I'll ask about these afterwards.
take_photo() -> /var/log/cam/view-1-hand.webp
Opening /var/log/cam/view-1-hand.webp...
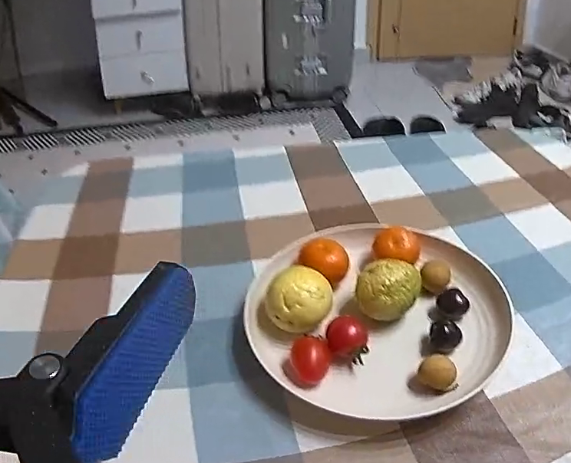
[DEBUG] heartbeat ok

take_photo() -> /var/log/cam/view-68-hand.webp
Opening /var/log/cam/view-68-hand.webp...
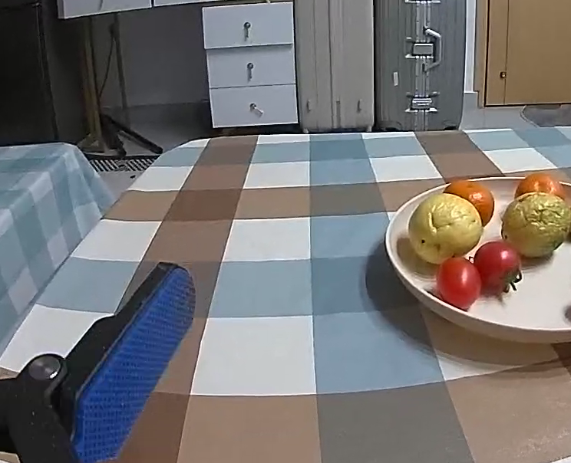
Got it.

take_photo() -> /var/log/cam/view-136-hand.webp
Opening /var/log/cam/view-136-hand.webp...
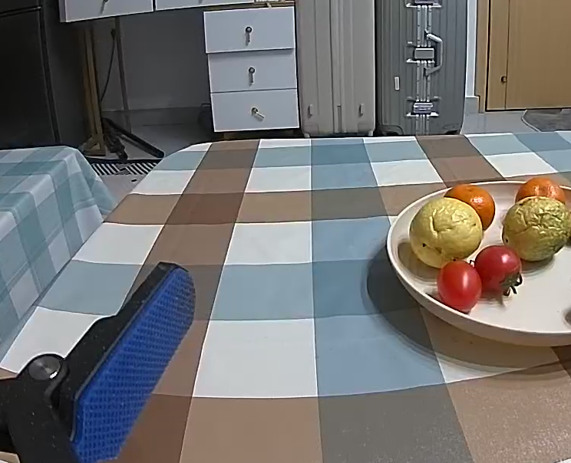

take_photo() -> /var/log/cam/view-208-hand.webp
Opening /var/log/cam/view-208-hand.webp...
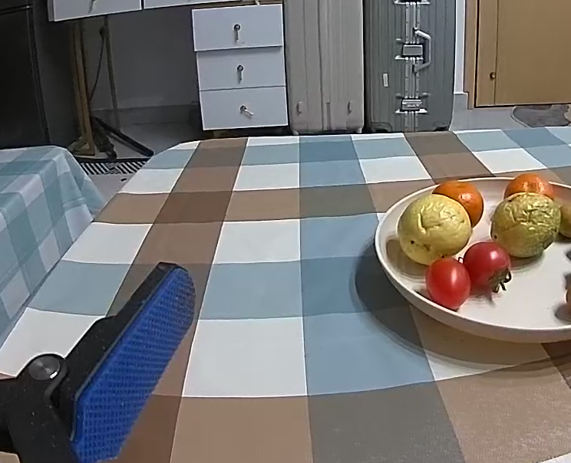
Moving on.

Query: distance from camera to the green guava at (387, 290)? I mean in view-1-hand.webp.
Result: The depth is 33.4 cm.
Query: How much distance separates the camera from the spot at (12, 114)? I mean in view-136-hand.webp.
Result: Close to 182.3 cm.
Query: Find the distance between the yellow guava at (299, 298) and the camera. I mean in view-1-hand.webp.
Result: I'd estimate 33.1 cm.
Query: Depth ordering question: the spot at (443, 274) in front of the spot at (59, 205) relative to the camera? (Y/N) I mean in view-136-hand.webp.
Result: Y.
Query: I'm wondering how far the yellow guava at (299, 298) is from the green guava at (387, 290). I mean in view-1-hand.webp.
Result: About 6.3 cm apart.
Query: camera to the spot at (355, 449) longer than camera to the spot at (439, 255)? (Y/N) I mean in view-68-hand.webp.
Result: N.
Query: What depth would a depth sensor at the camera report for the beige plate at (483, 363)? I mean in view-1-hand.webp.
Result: About 30.8 cm from the camera.
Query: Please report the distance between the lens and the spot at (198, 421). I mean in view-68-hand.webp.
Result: Roughly 22.2 cm.
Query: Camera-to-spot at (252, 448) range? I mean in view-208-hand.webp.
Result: That's 20.7 cm.
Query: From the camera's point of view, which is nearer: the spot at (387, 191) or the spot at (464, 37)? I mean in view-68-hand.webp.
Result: Closer: the spot at (387, 191)
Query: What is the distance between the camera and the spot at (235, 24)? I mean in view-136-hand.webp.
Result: Maybe 162.5 cm.
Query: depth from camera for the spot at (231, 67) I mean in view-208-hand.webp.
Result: Close to 170.4 cm.
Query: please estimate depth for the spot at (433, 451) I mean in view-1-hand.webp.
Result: I'd say 26.9 cm.
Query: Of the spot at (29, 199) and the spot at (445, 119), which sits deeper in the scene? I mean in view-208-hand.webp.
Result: It would be the spot at (445, 119).
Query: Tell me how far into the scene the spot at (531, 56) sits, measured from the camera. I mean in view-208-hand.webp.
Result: 208.6 cm from the camera.
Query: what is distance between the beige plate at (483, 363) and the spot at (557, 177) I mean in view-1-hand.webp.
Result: Just about 32.3 cm.
